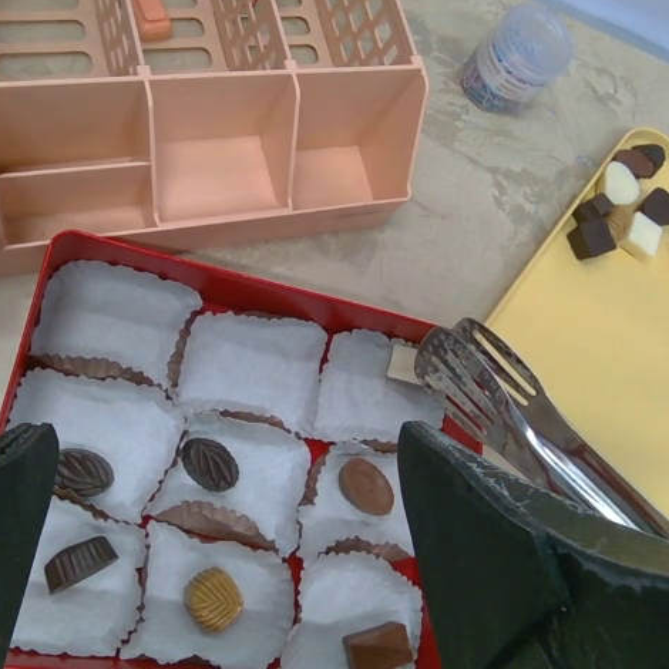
Q: To group a napkin with the red box located at (232, 291), which side of the photo, right or left, should it be placed on?
A: left
Q: Does hugging the left side of the frame give more or less clearance from the chocolate located at (86, 555) than hugging the right side?
A: less
